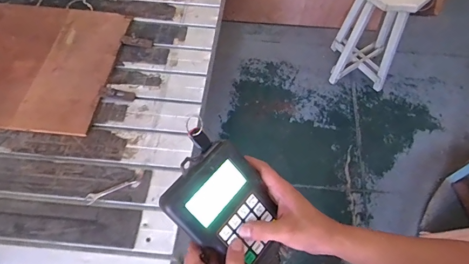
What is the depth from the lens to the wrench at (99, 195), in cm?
79.2
